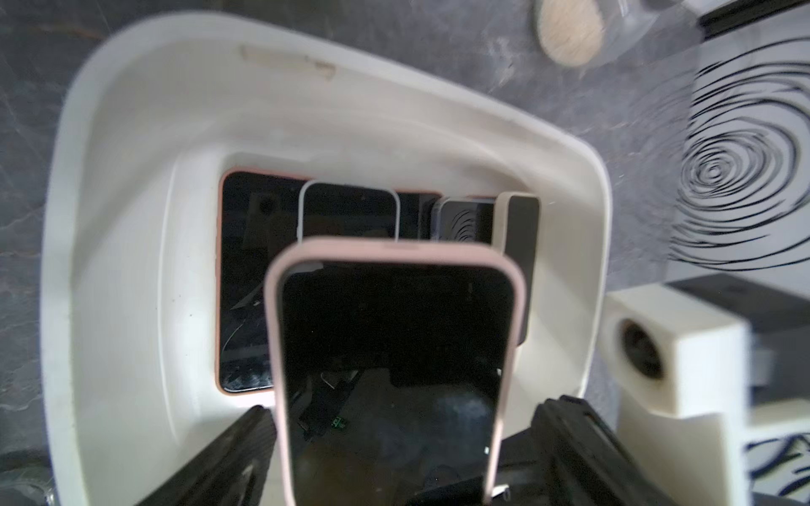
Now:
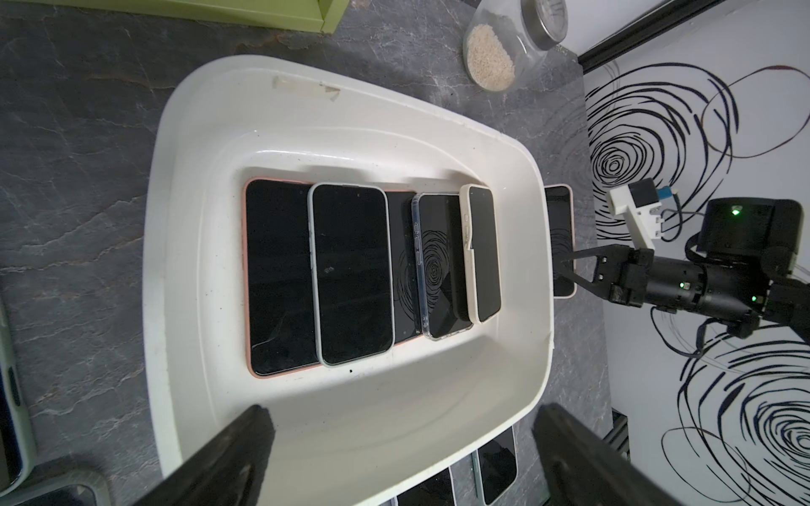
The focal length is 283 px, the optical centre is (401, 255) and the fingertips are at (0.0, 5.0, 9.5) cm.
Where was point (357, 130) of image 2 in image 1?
[368, 117]
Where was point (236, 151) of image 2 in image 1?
[216, 133]
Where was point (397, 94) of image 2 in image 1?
[419, 74]
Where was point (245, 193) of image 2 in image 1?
[222, 186]
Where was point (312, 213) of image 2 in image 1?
[302, 217]
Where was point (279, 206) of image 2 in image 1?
[264, 204]
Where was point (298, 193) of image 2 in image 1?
[288, 190]
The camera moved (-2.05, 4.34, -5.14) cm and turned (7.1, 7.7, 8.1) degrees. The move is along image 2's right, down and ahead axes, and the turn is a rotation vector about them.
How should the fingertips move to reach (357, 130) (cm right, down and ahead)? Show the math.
In image 1: (368, 117)
Lens distortion: small
With the camera's turn undone = (368, 117) rotated by (-7.1, -7.7, -8.1) degrees = (315, 163)
Shift in x = 315 - 357 = -42 px
Pixels from centre = 315 - 401 = -86 px
Depth = (focal length * move right - pixels from centre * move ahead) / shift = (283 * (-2.05) - (-86) * (-5.14)) / (-42) = (-580.15 - 442.04) / (-42) = -1022.19 / (-42) = 24.3 cm
Right of the camera ≈ -3.8 cm
Down from the camera ≈ -10.1 cm
From the fingertips = (right, down, depth) - fingertips = (-3.8, -10.1, 24.3) - (0.0, 5.0, 9.5) = (-3.8, -15.1, 14.8) cm
Is that point where the fingertips would close? no
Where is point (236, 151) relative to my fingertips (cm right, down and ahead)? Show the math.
In image 1: (216, 133)
Lens distortion: small
With the camera's turn undone = (216, 133) rotated by (-7.1, -7.7, -8.1) degrees = (151, 193)
Shift in x = 151 - 236 = -85 px
Pixels from centre = 151 - 401 = -250 px
Depth = (focal length * move right - pixels from centre * move ahead) / shift = (283 * (-2.05) - (-250) * (-5.14)) / (-85) = (-580.15 - 1285) / (-85) = -1865.15 / (-85) = 21.9 cm
Right of the camera ≈ -12.8 cm
Down from the camera ≈ -7.6 cm
From the fingertips = (right, down, depth) - fingertips = (-12.8, -7.6, 21.9) - (0.0, 5.0, 9.5) = (-12.8, -12.6, 12.4) cm
Is that point where the fingertips would close? no
